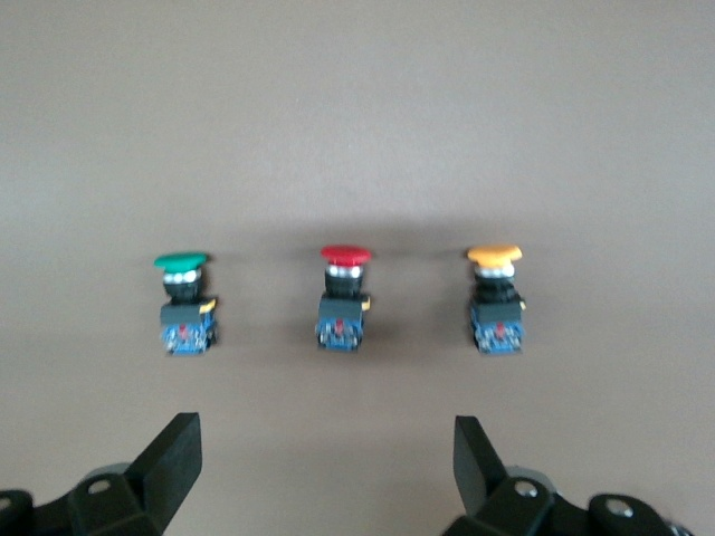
Q1. Along the tool's pointing axis, how far past the tip is the red-capped button at <341, 256> in inches?
A1. 6.6 in in the pointing direction.

Q2. How far above or below the gripper's pointing line does the red-capped button at <341, 256> sit in the in-hand camera in inches?
A2. Jog 2.0 in up.

